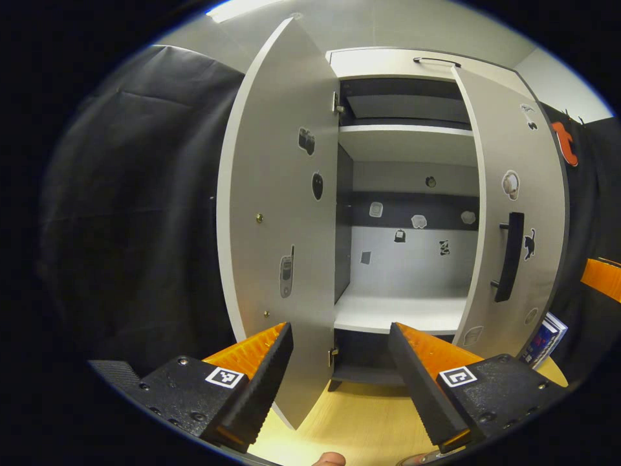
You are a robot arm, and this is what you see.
**Question:** camera to the black handle at (512, 256) distance pls
**Answer:** 14.4 centimeters

**Question:** camera to the spot at (248, 277) distance pls
**Answer:** 15.6 centimeters

**Question:** camera to the spot at (391, 167) distance pls
**Answer:** 57.7 centimeters

**Question:** camera to the spot at (285, 167) distance pls
**Answer:** 19.7 centimeters

**Question:** camera to the spot at (323, 303) distance pls
**Answer:** 33.5 centimeters

